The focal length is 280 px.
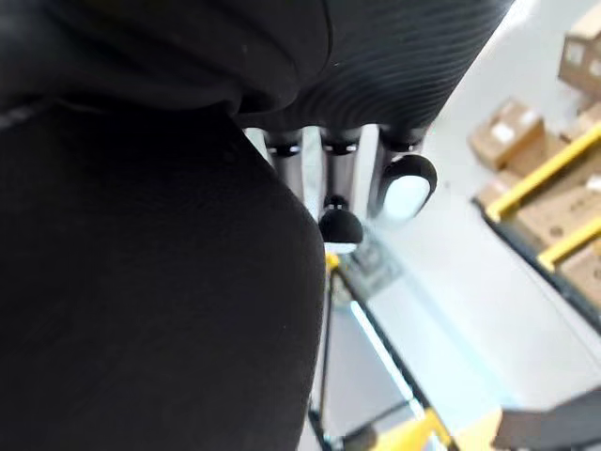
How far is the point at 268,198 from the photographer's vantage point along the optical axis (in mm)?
72

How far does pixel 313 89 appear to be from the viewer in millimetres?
71

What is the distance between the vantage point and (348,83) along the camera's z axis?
71 mm

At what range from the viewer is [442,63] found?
0.062 meters

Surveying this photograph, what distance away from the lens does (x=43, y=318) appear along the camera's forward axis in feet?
0.140

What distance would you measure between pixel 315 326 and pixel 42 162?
0.071 m

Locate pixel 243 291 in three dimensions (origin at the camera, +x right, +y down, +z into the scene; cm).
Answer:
(-1.1, 1.2, 6.4)

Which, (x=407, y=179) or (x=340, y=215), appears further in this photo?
(x=340, y=215)

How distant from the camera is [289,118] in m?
0.095

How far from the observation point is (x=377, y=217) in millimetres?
124

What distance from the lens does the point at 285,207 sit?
0.076 m

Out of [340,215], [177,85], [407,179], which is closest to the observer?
[177,85]

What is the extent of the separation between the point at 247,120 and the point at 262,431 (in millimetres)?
89

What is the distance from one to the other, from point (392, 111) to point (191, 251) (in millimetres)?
66

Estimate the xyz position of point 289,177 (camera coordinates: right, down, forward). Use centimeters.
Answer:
(-0.1, -2.8, 13.0)

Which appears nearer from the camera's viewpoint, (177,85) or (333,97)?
(177,85)

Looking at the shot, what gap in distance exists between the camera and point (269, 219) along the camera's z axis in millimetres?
72

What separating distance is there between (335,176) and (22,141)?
0.110 m

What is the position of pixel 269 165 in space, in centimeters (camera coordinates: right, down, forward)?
(-0.6, -2.0, 7.7)

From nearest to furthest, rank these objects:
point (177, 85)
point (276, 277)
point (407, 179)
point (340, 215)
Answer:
point (177, 85)
point (276, 277)
point (407, 179)
point (340, 215)

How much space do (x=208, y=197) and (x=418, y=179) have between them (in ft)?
0.259

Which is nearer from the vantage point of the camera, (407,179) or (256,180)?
(256,180)
